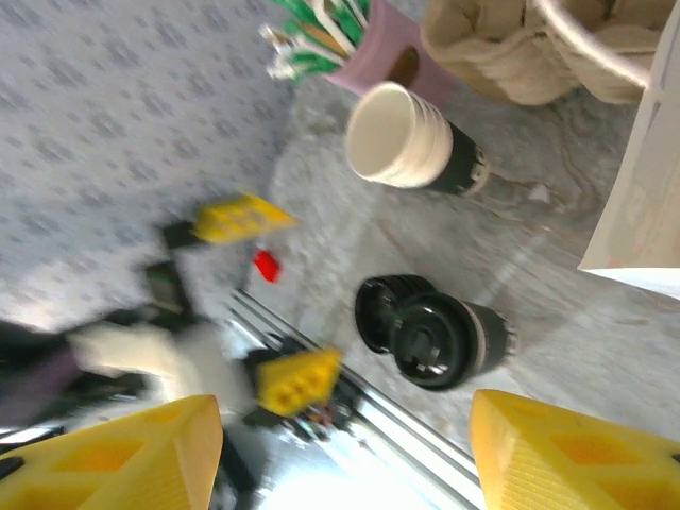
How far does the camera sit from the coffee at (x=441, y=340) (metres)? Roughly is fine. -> 0.35 metres.
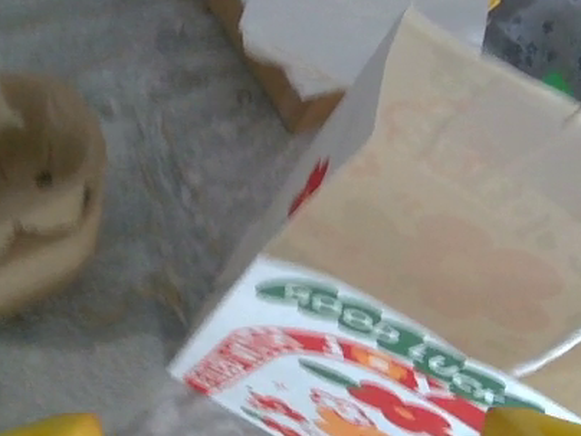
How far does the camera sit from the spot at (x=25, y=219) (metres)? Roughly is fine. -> 0.25 metres.
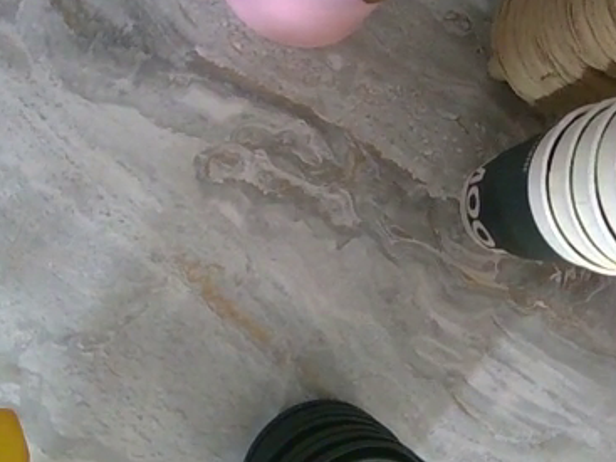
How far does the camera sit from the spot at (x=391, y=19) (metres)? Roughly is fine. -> 0.42 metres.
